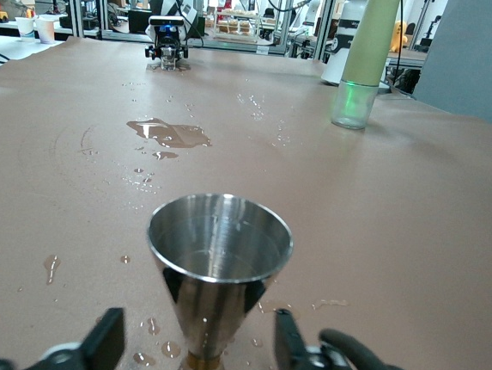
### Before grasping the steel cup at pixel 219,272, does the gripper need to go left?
No.

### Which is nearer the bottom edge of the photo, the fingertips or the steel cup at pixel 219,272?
The fingertips.

